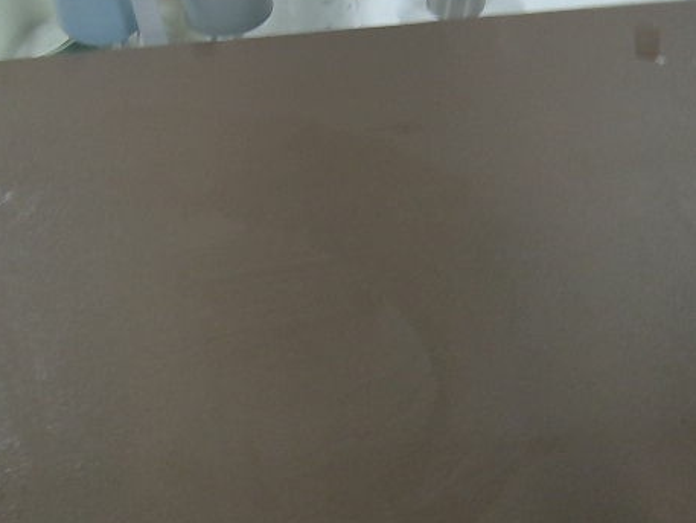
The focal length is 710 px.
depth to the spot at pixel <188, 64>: 19.9 in
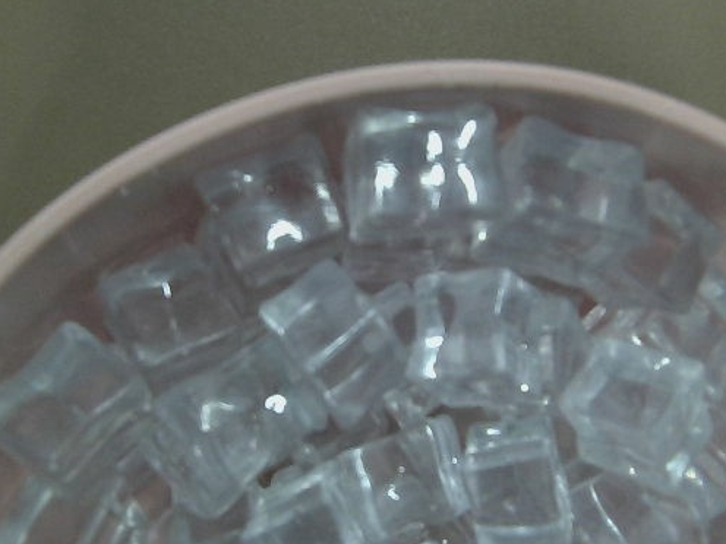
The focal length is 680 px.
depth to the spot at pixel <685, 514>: 5.9 in
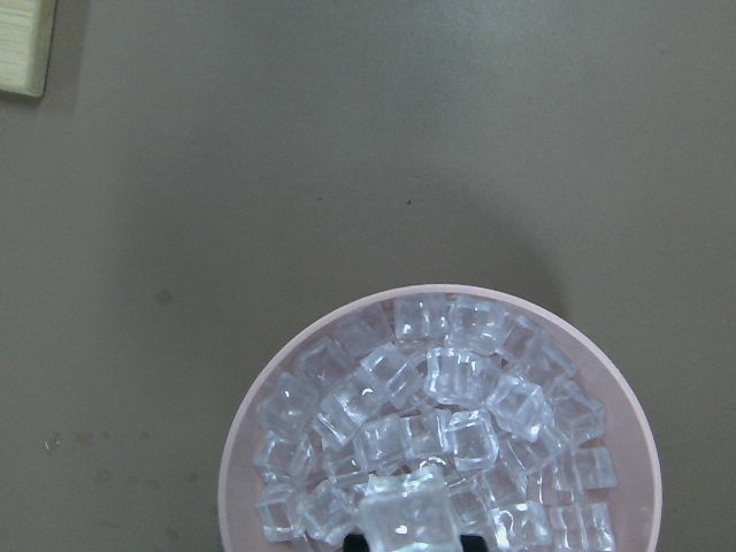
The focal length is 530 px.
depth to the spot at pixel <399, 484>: 6.1 in
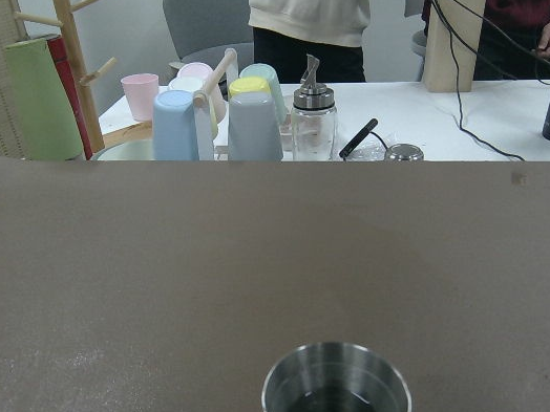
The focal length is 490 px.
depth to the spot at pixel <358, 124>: 38.3 in
